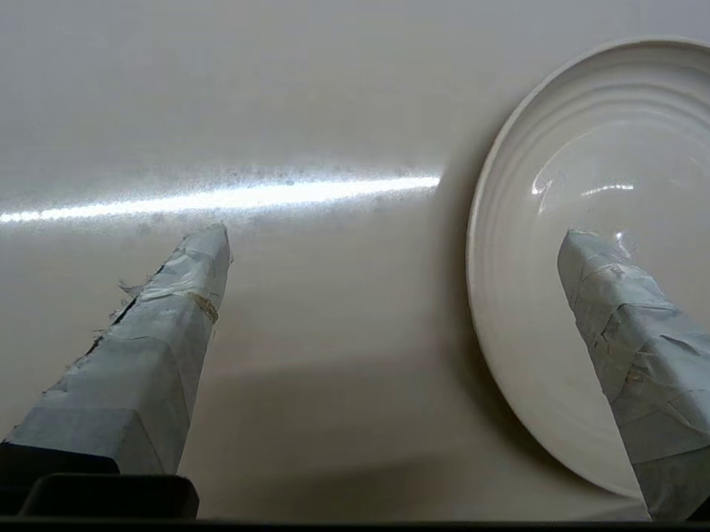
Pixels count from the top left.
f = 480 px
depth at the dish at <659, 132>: 24.5 centimetres
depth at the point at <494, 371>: 19.9 centimetres
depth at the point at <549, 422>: 21.6 centimetres
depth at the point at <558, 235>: 23.1 centimetres
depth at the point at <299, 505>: 20.0 centimetres
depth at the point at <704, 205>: 24.7 centimetres
